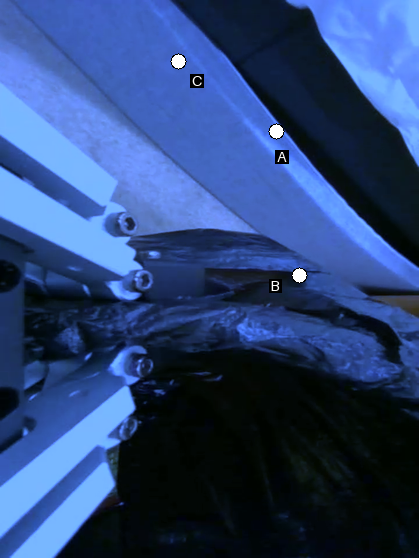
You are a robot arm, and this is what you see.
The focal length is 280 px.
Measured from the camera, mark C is 0.42 meters away.
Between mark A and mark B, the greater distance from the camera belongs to mark A.
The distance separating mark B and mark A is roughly 0.43 meters.
